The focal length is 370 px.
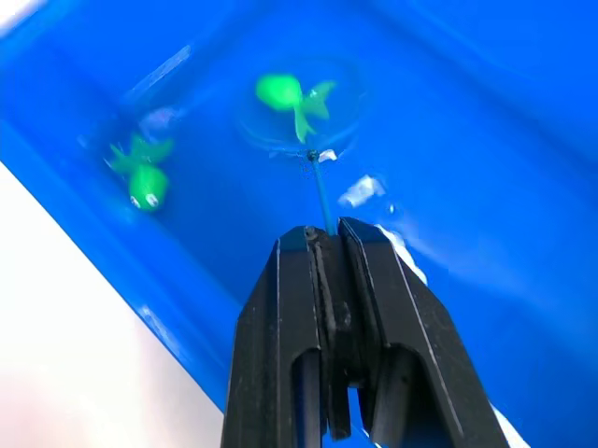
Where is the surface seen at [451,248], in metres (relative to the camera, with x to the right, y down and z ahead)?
(0.065, 0.012, 0.156)

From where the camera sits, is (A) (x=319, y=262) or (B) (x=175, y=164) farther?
(B) (x=175, y=164)

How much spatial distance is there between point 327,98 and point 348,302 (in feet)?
0.428

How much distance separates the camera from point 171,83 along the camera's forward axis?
0.611 feet

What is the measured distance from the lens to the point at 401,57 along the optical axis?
0.181m

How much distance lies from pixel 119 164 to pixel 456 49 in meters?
0.170

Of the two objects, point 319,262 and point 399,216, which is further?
point 399,216

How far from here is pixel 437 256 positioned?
155mm

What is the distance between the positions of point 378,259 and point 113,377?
13.2 cm

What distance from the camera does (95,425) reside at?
5.77 inches

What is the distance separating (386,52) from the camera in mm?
182

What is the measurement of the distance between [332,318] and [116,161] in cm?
14.7

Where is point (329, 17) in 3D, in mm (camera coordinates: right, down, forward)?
(16, -106, 190)

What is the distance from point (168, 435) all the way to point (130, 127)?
0.455 ft

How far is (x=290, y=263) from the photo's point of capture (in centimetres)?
7.1

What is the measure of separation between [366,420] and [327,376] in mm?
12

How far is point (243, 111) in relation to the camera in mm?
177

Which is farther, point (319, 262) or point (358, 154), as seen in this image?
point (358, 154)

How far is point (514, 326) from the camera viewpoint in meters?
0.145

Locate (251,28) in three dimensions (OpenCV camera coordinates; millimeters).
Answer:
(-25, -101, 191)

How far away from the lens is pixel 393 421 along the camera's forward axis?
0.060 meters
